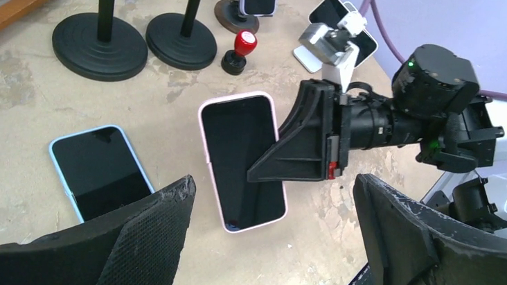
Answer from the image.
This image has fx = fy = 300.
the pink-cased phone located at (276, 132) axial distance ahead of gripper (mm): 125
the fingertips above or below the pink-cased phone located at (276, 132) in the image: below
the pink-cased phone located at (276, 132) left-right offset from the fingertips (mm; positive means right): -13
